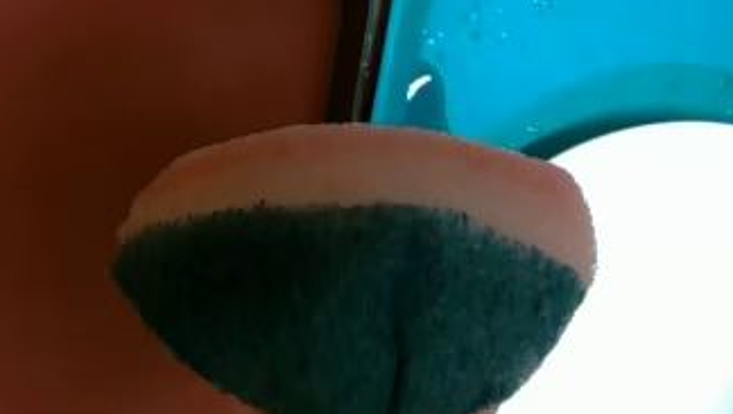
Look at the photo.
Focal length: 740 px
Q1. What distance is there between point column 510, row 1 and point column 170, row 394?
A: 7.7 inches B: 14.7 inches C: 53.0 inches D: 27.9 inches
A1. A: 7.7 inches

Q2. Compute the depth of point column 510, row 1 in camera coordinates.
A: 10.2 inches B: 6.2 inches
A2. A: 10.2 inches

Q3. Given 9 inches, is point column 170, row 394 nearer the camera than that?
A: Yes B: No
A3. B: No

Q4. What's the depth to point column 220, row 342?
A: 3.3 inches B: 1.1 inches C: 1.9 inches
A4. A: 3.3 inches

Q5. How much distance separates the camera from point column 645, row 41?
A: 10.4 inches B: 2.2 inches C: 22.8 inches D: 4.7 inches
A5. A: 10.4 inches

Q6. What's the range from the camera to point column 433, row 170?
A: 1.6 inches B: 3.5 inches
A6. B: 3.5 inches

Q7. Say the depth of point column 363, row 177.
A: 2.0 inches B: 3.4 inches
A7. B: 3.4 inches

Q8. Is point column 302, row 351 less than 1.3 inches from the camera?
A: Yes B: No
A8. B: No

